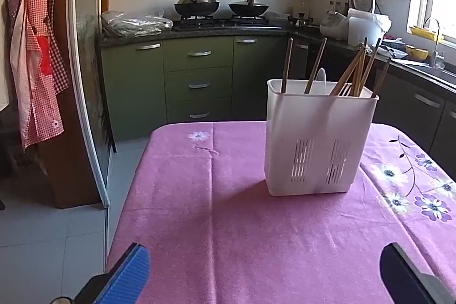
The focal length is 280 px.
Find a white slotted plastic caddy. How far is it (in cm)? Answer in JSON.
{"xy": [316, 134], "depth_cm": 35.9}
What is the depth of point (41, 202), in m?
1.29
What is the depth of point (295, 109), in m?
0.33
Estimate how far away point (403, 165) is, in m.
0.51
